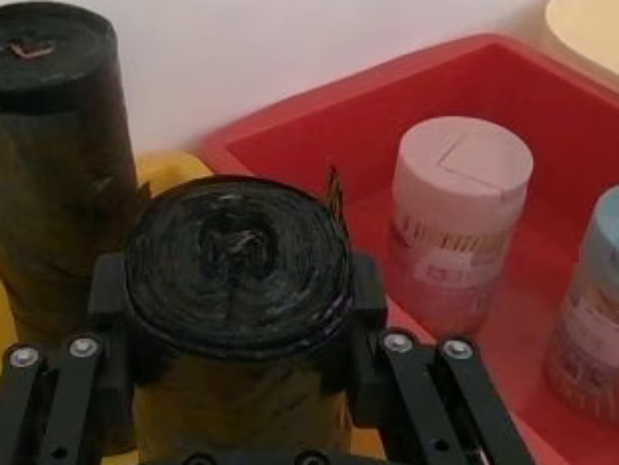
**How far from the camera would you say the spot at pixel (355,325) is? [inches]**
about 6.4 inches

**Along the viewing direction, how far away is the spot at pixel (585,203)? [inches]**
about 15.6 inches

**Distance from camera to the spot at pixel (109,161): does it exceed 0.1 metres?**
yes

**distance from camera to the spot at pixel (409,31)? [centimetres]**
about 38.9 centimetres

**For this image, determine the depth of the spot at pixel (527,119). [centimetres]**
about 40.9 centimetres

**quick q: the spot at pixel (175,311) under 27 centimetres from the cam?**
yes

